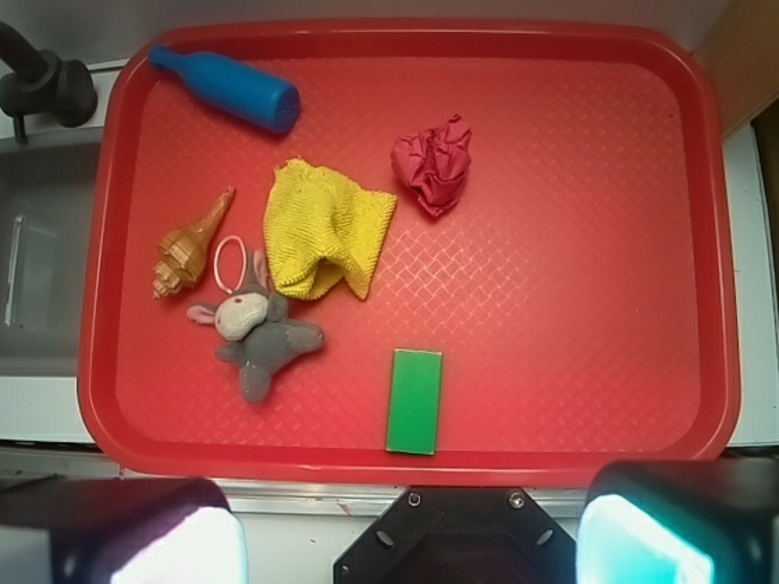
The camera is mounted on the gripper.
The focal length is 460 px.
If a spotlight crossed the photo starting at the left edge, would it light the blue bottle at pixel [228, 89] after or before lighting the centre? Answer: Before.
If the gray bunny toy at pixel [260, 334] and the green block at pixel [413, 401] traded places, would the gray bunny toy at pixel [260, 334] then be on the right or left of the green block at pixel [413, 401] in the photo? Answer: Right.
